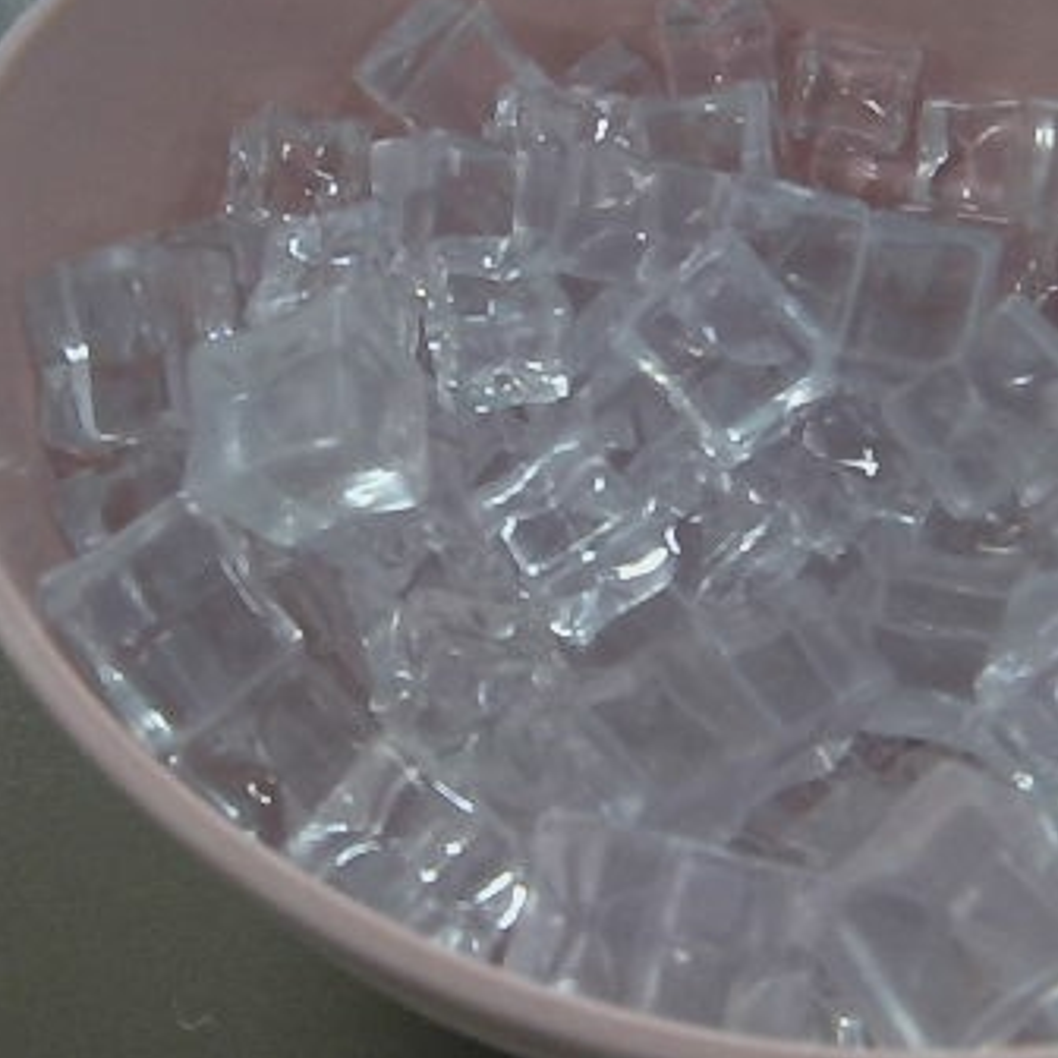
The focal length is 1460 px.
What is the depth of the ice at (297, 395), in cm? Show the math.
True size ≈ 2.7 cm
Edge pixels: (273, 323), (339, 520)
Size in the image = √((339 − 273)² + (520 − 323)²) = 208 px
Distance from the camera = focal length × true size / size in the image = 1460 × 2.7 / 208 = 19.0 cm
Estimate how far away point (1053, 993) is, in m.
0.14
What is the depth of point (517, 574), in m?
0.18
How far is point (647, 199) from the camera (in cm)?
22.3
